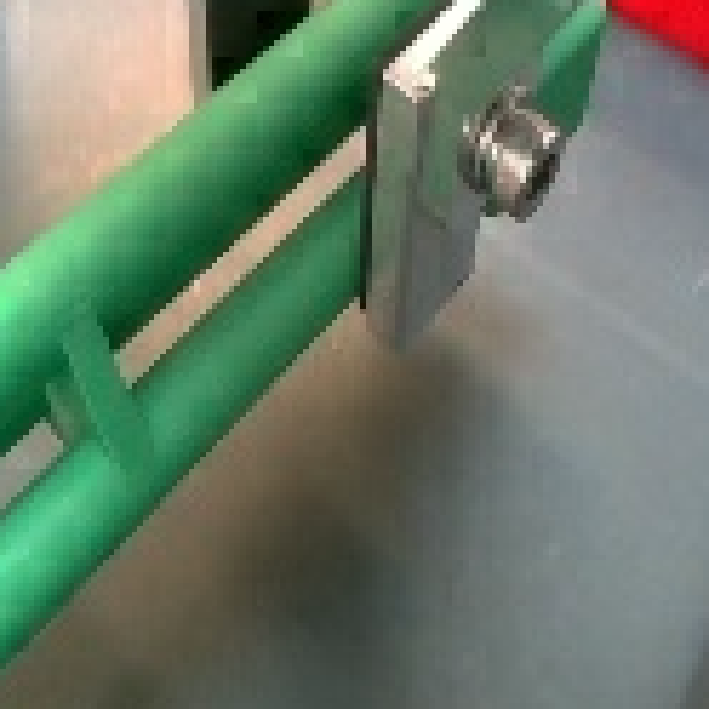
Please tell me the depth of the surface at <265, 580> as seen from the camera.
0.159 m
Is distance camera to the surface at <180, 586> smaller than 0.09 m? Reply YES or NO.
NO
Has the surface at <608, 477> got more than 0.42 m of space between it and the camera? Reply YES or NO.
NO
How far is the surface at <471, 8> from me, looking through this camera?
0.122 m
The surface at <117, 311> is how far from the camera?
0.120 m
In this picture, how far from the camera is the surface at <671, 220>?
0.208 m
